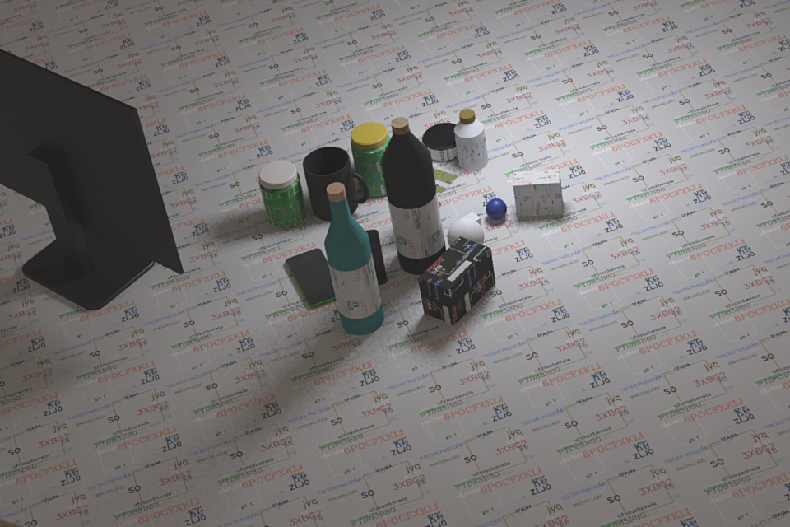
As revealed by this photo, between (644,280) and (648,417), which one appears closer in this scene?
(648,417)

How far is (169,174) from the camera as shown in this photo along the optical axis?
3.596m

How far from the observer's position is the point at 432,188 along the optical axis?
316.5cm

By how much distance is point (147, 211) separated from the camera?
10.218 feet

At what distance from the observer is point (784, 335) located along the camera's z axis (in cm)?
302.8

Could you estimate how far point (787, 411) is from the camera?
2901 mm

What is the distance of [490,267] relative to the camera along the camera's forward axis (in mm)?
3189

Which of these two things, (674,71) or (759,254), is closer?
(759,254)

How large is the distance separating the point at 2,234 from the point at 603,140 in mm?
1173

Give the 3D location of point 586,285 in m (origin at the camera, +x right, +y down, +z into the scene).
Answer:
(0.335, 0.038, 3.187)

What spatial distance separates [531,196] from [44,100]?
0.885m

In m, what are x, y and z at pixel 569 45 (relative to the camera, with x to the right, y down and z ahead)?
(0.358, -0.446, 3.733)

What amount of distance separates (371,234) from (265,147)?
14.90 inches

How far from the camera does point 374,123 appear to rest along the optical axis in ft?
11.187

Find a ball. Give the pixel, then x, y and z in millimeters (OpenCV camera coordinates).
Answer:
[496,208], at (186, -100, 3325)

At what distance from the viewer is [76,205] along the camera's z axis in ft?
10.779

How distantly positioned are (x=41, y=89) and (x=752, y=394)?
1.295 metres

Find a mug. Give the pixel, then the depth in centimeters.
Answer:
(327, 172), 344.7 centimeters

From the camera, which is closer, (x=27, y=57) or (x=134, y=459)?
(x=134, y=459)
